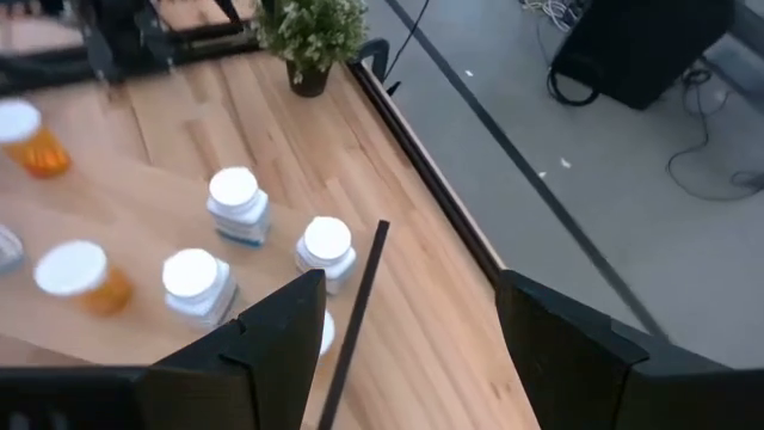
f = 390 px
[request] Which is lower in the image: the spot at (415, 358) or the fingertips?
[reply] the spot at (415, 358)
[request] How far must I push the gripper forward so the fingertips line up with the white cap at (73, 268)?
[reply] 162 mm
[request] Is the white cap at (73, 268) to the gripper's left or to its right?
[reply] left
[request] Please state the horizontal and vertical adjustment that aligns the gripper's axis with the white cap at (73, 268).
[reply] 243 mm left, 83 mm down
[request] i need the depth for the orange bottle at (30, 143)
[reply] 353 mm
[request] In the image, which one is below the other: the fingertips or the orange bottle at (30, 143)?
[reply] the fingertips
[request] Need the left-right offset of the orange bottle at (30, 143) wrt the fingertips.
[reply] 332 mm left
